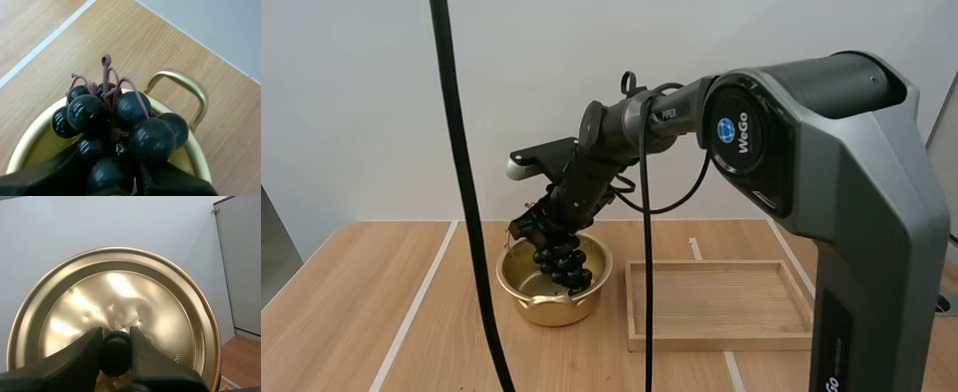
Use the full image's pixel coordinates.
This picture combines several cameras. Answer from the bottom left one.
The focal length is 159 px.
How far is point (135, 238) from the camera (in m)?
0.504
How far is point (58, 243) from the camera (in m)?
0.413
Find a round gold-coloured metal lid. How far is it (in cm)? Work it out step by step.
Location: (163, 298)
Edge pixels: (22, 304), (216, 323)
Apparent size = sqrt((216 - 22)^2 + (323 - 304)^2) = 195 px
Actual size: about 16.2 cm
Distance from the camera = focal length * actual size / apparent size = 159 * 16.2 / 195 = 13.2 cm
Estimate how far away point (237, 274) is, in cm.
67.0
